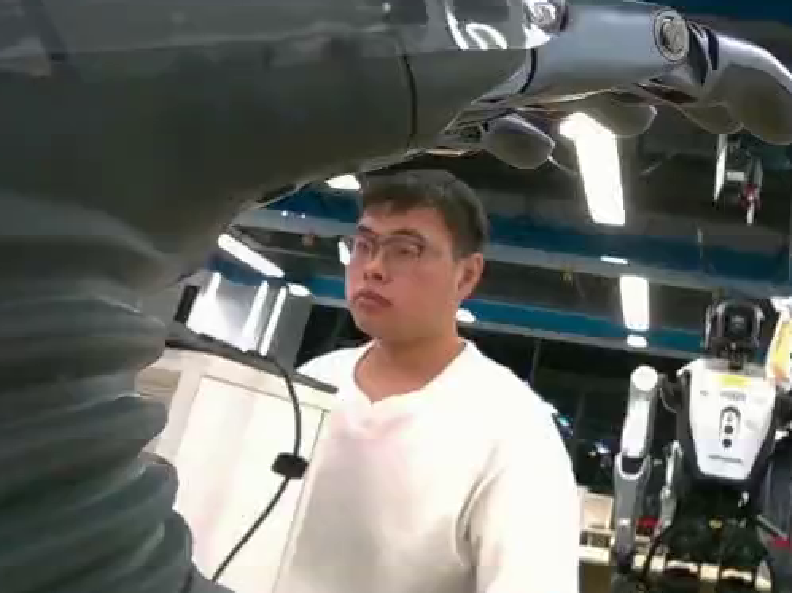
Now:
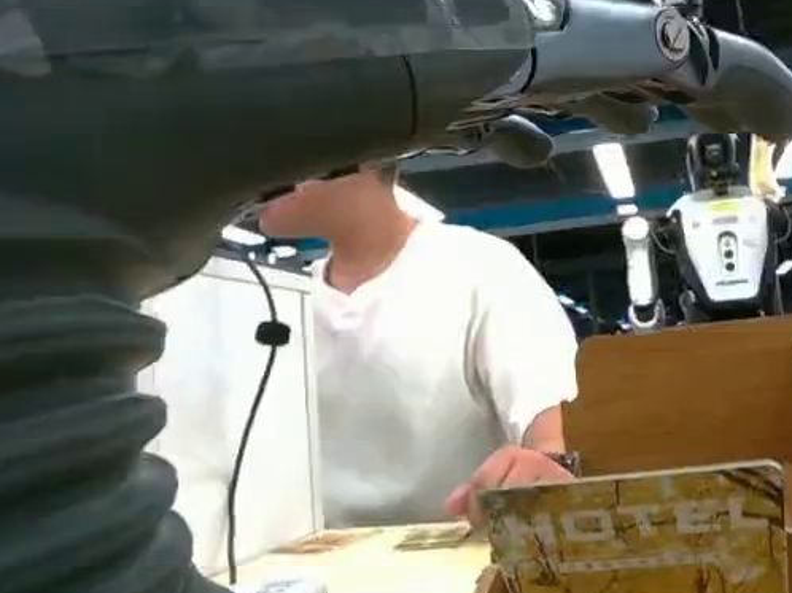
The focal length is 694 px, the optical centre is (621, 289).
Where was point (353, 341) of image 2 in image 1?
[361, 452]
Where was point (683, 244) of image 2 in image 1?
[686, 407]
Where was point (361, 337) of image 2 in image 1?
[370, 451]
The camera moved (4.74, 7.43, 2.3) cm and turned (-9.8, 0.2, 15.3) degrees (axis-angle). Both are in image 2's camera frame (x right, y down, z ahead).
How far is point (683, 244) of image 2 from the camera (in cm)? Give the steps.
Match in image 1: (686, 407)
Lens distortion: small
With the camera's turn undone = (686, 407) rotated by (9.8, -0.2, -15.3) degrees = (696, 268)
Shift in y = 268 − 244 = 24 px
Pixels from centre = 268 − 289 = -21 px
Depth = (focal length × move down − pixels from centre × move ahead) ÷ shift = (694 × 7.43 − (-21) × 2.3) ÷ 24 = (5156.42 − (-48.3)) ÷ 24 = 5204.72 ÷ 24 = 216.9 cm
